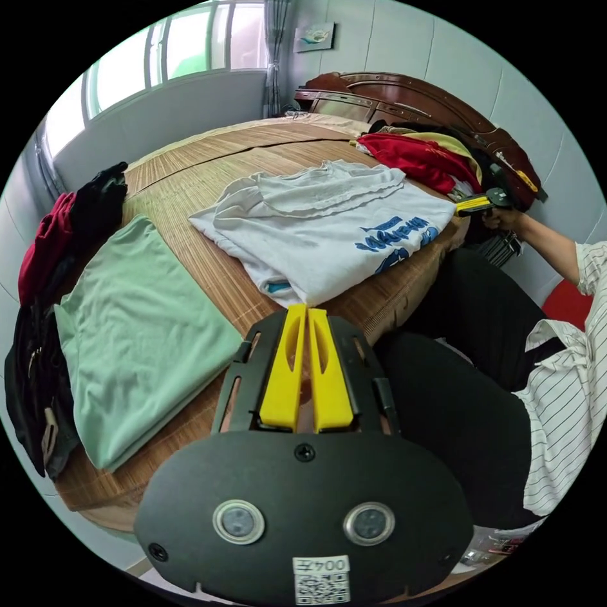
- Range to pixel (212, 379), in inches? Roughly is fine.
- 8 in
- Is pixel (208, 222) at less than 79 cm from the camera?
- Yes
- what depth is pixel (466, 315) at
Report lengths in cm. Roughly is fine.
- 35 cm
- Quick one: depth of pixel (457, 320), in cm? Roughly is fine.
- 38 cm
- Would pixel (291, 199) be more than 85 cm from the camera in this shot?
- No
